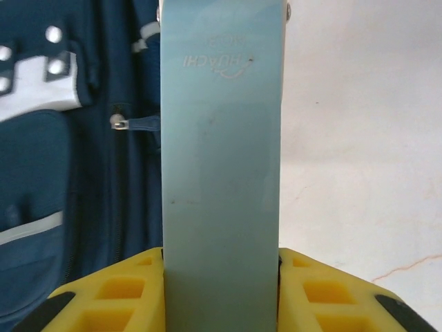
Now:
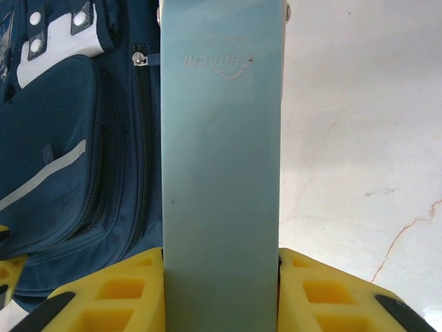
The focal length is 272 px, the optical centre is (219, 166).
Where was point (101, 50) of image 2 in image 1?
[78, 105]
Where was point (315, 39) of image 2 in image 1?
[288, 116]
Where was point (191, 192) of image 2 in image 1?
moved
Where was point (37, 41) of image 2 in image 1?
[4, 79]
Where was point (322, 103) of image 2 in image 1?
[290, 176]
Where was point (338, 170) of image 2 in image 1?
[300, 240]
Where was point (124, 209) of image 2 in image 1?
hidden
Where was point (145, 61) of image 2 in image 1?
[124, 125]
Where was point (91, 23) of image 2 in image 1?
[68, 75]
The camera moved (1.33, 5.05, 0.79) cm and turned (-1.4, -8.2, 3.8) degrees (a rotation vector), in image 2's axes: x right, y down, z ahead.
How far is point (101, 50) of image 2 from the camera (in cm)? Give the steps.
Same point in image 1: (78, 105)
Lens distortion: small
Corrected for the turn = (78, 105) rotated by (1.4, 8.2, -3.8) degrees = (120, 110)
Parallax in y = 110 - 50 = 60 px
Pixels from centre = 110 - 166 = -56 px
Depth = (focal length · move down - pixels from centre · move ahead) / parallax = (272 · 5.05 - (-56) · 0.79) / 60 = (1373.6 - (-44.24)) / 60 = 1417.84 / 60 = 23.6 cm
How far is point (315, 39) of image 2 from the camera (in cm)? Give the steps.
Same point in image 1: (288, 116)
Lens distortion: small
Corrected for the turn = (288, 116) rotated by (1.4, 8.2, -3.8) degrees = (328, 100)
Parallax in y = 100 - 39 = 61 px
Pixels from centre = 100 - 166 = -66 px
Depth = (focal length · move down - pixels from centre · move ahead) / parallax = (272 · 5.05 - (-66) · 0.79) / 61 = (1373.6 - (-52.14)) / 61 = 1425.74 / 61 = 23.4 cm
